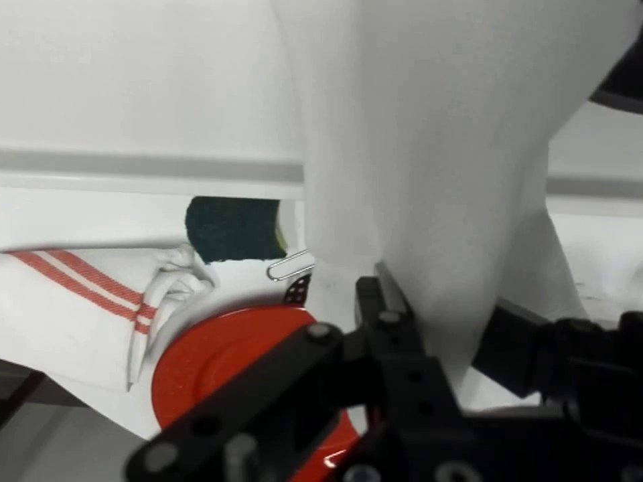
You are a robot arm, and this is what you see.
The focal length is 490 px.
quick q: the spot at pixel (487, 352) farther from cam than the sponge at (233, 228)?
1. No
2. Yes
1.
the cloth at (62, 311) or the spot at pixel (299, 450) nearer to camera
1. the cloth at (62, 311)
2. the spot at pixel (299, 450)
2.
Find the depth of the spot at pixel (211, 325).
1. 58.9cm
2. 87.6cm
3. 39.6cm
3.
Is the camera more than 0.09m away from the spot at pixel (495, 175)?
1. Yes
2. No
1.
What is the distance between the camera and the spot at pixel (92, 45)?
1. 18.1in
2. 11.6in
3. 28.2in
2.
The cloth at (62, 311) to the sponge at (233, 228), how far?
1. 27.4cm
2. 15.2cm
2.
